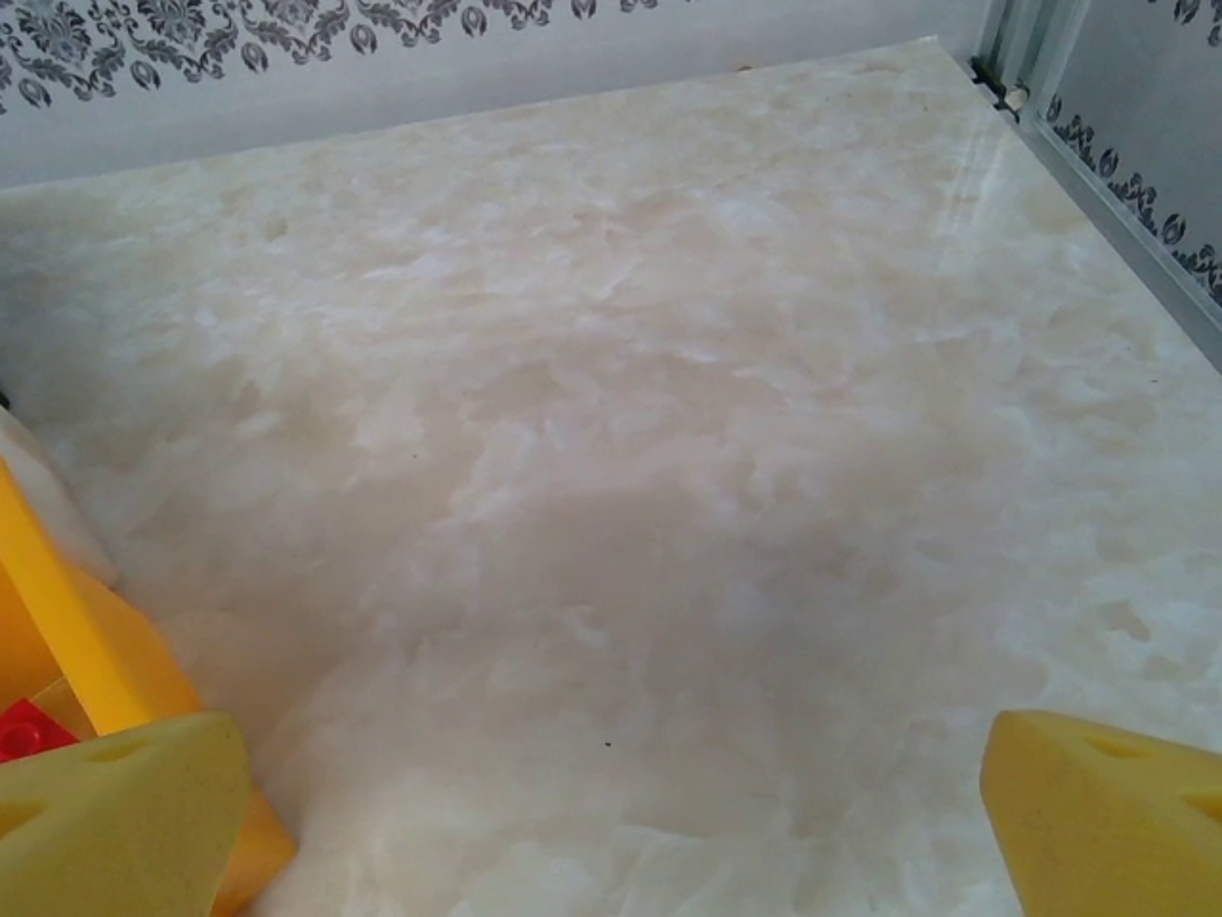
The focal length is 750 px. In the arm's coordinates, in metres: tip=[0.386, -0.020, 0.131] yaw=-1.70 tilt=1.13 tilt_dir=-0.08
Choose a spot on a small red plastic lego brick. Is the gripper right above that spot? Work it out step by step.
Small red plastic lego brick: pixel (27, 730)
Spot straight below the gripper: (666, 904)
Offset right in the image ≈ -0.161 m
Offset up in the image ≈ 0.037 m
Image right, in the arm's axes = (cos(yaw), sin(yaw)) = (cos(-1.70), sin(-1.70)) = (-0.129, -0.992)
Image up, in the arm's axes = (-sin(yaw), cos(yaw)) = (0.992, -0.129)
Move = offset right × image right + offset up × image up = -0.161 × (-0.129, -0.992) + 0.037 × (0.992, -0.129) = (0.057, 0.155) m
New position = tip + move = (0.386, -0.020) + (0.057, 0.155) = (0.443, 0.135) m
Distance to move = √(0.057² + 0.155²) = 0.165 m
Lined up (within 0.02 m)? 0.165 ≥ 0.02, so no
